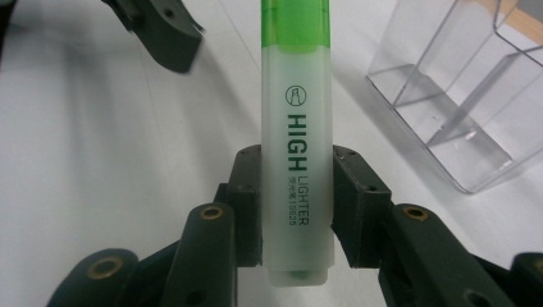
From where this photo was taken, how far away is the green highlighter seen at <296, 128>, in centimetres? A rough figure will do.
roughly 8 centimetres
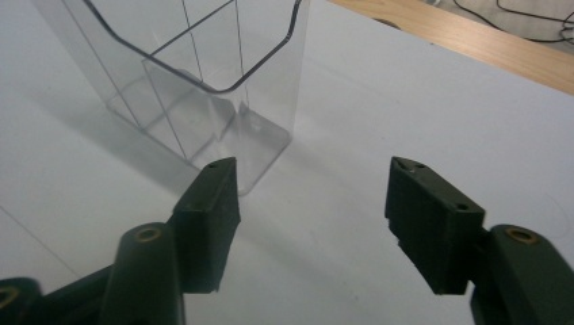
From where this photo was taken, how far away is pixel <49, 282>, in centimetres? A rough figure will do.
roughly 15 centimetres
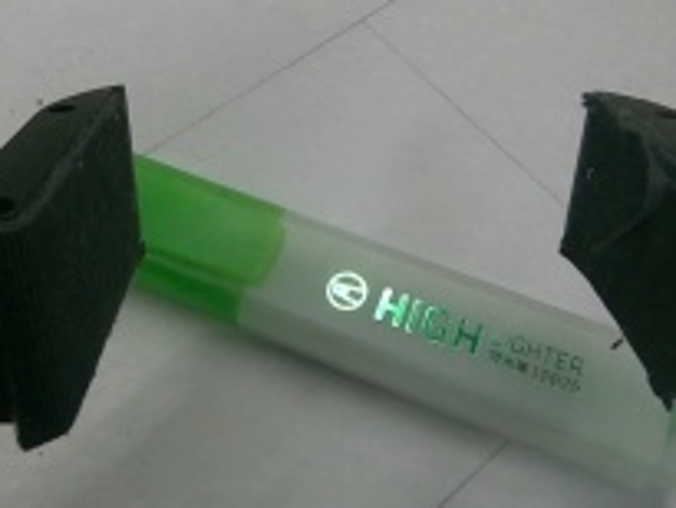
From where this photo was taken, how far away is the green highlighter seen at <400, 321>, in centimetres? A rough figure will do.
roughly 13 centimetres
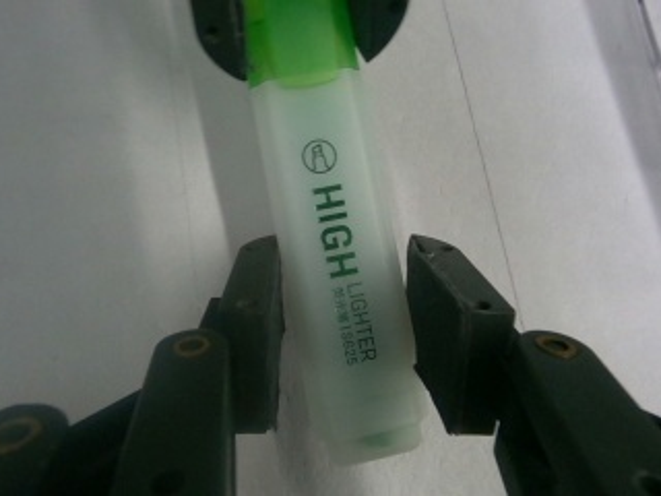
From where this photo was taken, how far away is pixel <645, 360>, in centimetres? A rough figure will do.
roughly 15 centimetres
